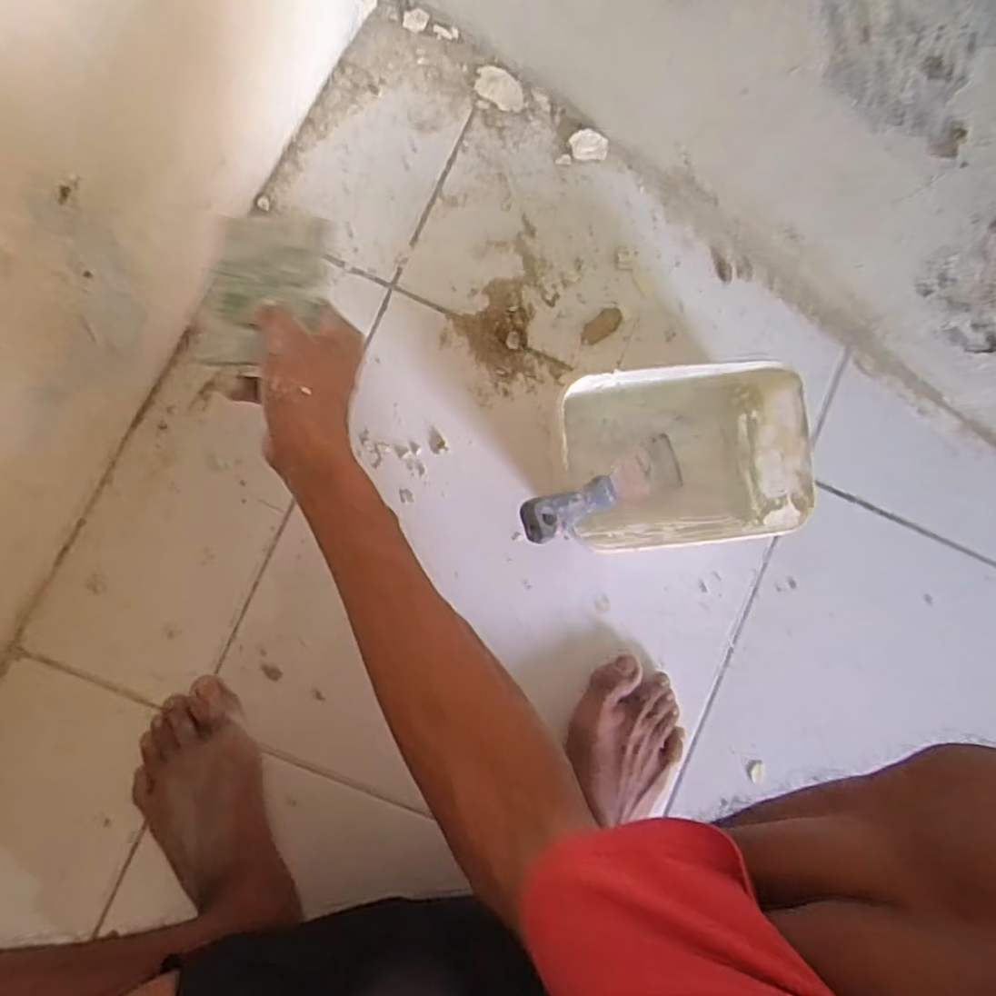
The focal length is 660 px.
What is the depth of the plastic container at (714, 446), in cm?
54.6
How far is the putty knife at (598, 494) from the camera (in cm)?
51.0
